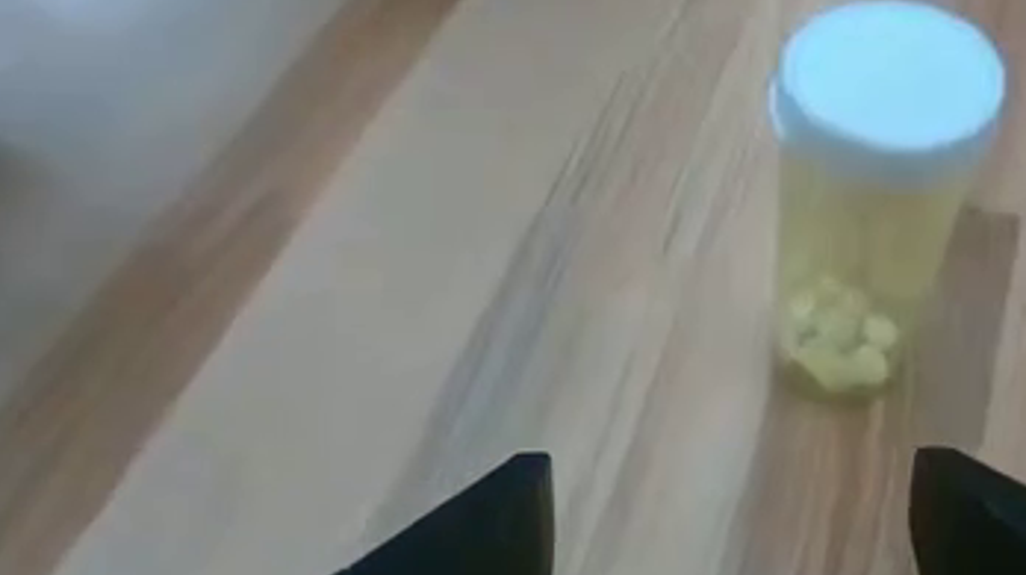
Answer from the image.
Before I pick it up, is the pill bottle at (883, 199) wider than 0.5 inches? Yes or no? yes
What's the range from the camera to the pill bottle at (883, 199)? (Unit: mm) 124 millimeters, roughly.
